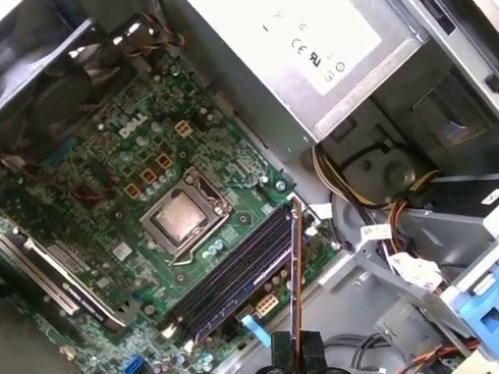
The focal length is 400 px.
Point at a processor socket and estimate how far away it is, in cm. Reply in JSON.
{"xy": [193, 209], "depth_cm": 34.3}
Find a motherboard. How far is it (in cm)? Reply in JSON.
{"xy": [136, 245], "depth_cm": 34.5}
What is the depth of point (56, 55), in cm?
19.4
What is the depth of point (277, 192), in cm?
35.2
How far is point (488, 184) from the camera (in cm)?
24.7
